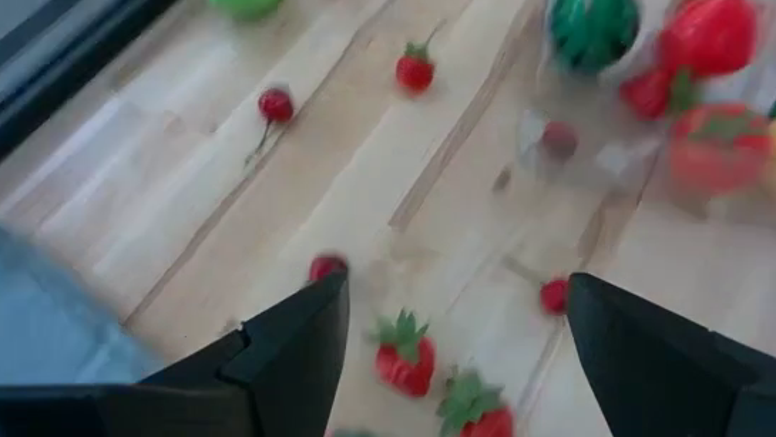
Question: What gripper opening do I need for the strawberry at 406,355?
Answer: 3.0 centimeters

Question: Give an estimate of the overall length of the strawberry at 406,355.
Answer: 4.2 centimeters

Question: Checking: how far is the red cherry at 331,262 from my camera right now?
Answer: 26.2 centimeters

